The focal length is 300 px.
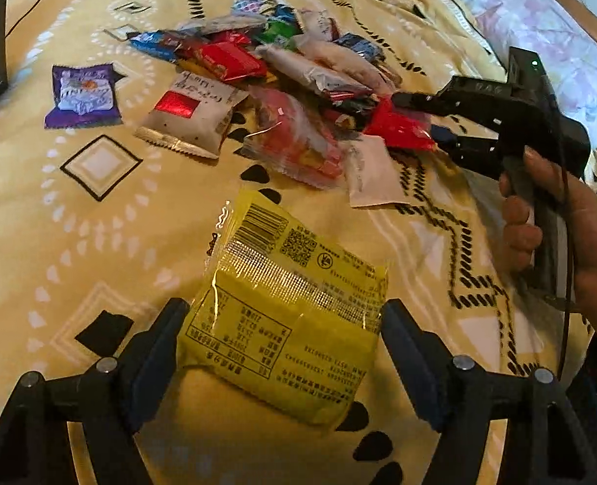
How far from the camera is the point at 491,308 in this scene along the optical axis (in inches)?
7.16

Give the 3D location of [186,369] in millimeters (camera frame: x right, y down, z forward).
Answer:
(-43, 50, 105)

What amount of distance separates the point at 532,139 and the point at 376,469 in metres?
0.232

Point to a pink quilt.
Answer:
(535, 20)

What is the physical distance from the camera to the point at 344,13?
0.465m

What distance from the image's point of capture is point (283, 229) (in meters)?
0.120

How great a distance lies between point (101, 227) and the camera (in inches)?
4.69

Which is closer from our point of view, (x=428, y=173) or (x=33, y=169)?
(x=33, y=169)

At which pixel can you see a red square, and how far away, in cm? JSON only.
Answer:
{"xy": [177, 104], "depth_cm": 16.3}

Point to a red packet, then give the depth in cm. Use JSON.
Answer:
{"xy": [393, 127], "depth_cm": 22.8}

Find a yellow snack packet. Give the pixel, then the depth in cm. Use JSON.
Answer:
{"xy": [290, 290], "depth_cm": 10.9}

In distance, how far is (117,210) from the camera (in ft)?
0.417

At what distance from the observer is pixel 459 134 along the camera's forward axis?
33.5cm

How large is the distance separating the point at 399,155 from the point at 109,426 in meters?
0.264

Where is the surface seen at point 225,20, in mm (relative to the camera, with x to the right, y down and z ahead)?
(-76, -235, 250)

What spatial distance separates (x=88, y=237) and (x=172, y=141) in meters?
0.078

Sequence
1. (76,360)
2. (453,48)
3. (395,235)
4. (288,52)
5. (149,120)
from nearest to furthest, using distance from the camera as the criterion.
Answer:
(76,360)
(149,120)
(395,235)
(288,52)
(453,48)

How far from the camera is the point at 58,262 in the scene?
3.99 inches

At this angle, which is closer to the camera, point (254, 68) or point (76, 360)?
point (76, 360)

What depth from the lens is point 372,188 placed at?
200 mm

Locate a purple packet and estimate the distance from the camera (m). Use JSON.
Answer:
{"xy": [82, 95], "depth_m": 0.148}

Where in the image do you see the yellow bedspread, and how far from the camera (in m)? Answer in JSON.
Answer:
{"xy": [44, 216], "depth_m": 0.107}

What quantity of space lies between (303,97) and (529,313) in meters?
0.258
